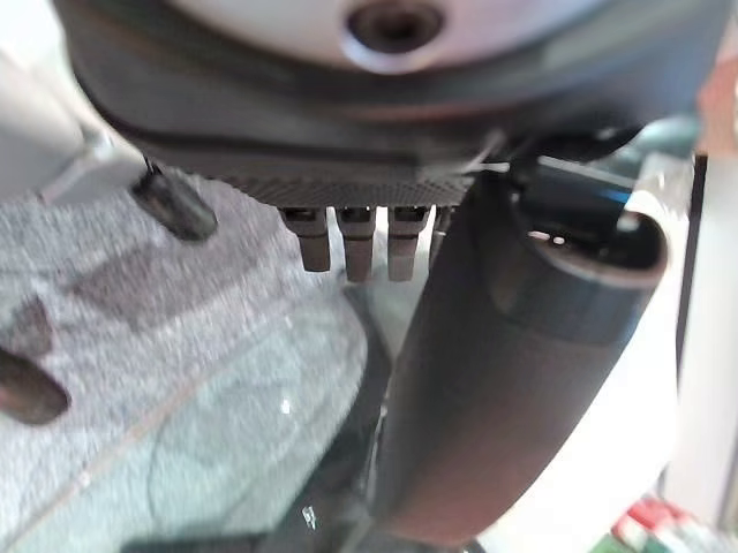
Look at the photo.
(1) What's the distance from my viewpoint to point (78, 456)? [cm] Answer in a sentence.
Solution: The z-distance from the camera to point (78, 456) is 54.5 cm.
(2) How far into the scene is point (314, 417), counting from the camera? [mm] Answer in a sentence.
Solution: In this image, the depth of point (314, 417) is roughly 700 mm.
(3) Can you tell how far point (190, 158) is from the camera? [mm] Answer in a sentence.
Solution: The range from the camera to point (190, 158) is 65 mm.
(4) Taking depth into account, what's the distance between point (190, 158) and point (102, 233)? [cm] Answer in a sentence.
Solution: A string stretched from point (190, 158) to point (102, 233) would measure 59.1 cm.
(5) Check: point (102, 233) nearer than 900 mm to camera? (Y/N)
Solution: Y
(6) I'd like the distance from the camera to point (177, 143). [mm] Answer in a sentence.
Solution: In this image, the depth of point (177, 143) is roughly 59 mm.
